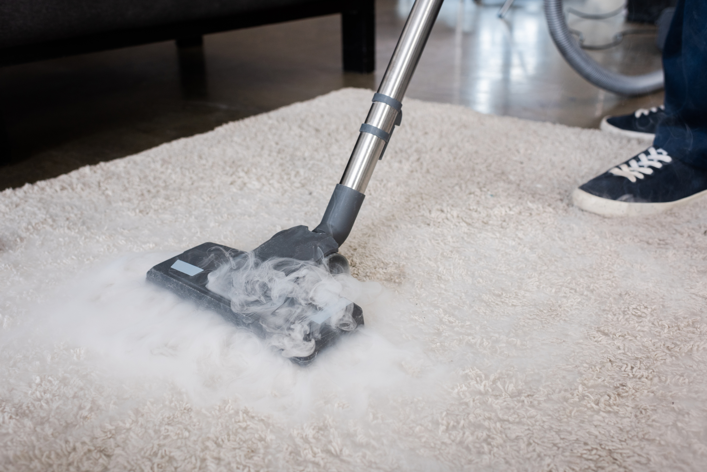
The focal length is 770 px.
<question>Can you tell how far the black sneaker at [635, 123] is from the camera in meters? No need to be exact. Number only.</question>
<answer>1.57</answer>
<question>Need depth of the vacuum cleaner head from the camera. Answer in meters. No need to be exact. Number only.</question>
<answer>0.88</answer>
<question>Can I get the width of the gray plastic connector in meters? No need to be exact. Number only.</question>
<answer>0.04</answer>
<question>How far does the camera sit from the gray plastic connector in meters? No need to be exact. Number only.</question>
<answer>0.98</answer>
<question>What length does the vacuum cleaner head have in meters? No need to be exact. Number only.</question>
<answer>0.25</answer>
